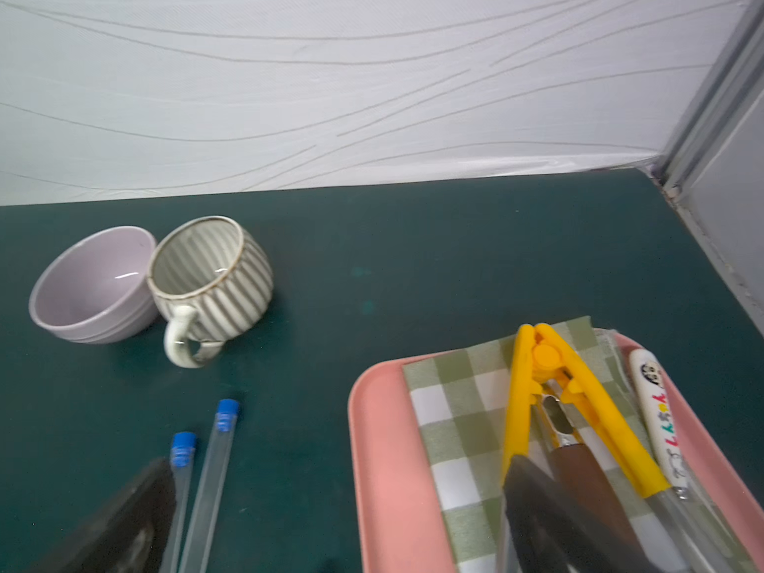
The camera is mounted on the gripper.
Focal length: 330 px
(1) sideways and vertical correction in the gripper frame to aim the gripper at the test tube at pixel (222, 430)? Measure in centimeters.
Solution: 9.2 centimeters left / 13.0 centimeters down
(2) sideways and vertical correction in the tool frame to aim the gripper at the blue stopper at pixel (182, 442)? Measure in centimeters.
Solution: 12.1 centimeters left / 13.3 centimeters down
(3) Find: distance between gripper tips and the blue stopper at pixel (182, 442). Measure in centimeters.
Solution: around 21.7 centimeters
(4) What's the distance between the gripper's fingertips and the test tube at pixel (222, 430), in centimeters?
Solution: around 20.6 centimeters
